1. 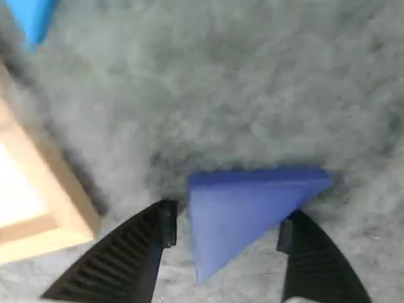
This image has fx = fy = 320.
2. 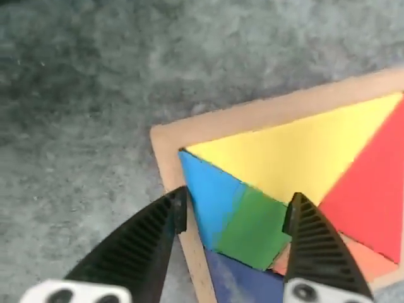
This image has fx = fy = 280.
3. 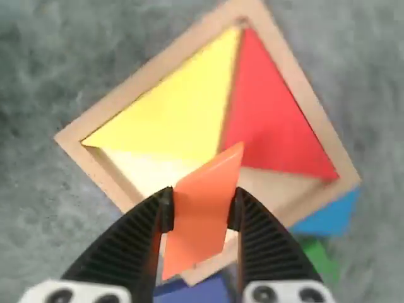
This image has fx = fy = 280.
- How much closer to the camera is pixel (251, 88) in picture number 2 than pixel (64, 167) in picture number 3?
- 37 mm
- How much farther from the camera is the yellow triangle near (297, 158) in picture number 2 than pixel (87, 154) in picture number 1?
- 21 mm
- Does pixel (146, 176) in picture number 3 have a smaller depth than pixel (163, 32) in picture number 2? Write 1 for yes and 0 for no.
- 0
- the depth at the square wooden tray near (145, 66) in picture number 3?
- Roughly 137 mm
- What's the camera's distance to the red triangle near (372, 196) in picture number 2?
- Roughly 138 mm
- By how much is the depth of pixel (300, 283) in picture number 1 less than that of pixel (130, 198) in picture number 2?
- 45 mm
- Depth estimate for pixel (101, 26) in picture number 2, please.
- Roughly 104 mm
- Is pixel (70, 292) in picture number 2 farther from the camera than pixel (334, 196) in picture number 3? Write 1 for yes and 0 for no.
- 0
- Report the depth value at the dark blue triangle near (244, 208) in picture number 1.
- Roughly 105 mm
